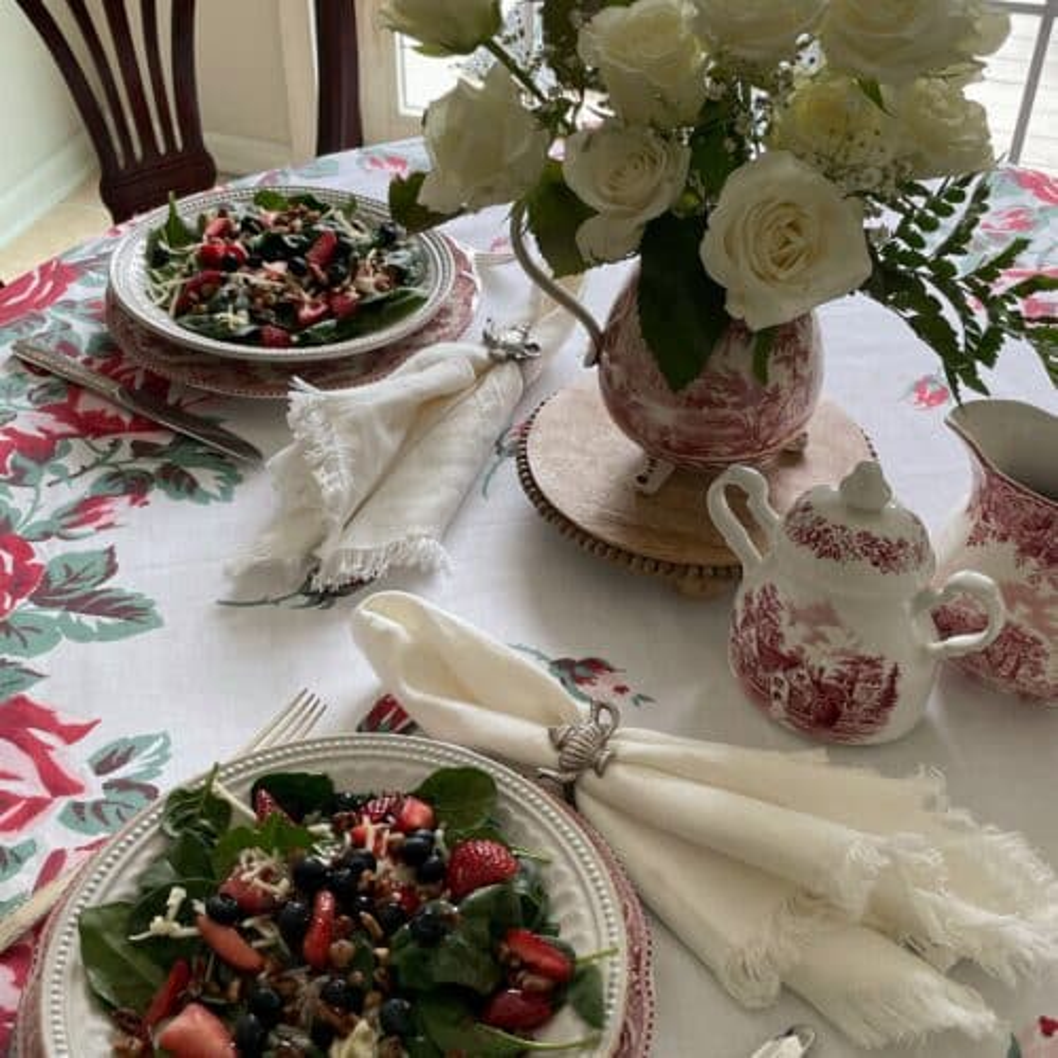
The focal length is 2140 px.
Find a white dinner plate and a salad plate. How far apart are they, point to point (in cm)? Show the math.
White dinner plate: at (195, 204), depth ≈ 155.4 cm
Salad plate: at (280, 276), depth ≈ 144.6 cm
Gap in the image plane ≈ 9.8 cm
Depth gap = 155.4 − 144.6 = 10.8 cm
Straight-line distance = √(gap in the image plane² + depth gap²) = √(9.8² + 10.8²) = 14.6 cm
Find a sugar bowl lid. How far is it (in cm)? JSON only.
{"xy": [860, 527], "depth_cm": 112.2}
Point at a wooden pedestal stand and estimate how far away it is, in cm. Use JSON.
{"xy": [667, 517], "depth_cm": 128.5}
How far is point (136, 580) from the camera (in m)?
1.274
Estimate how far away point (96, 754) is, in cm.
116.3
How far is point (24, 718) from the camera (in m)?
1.182
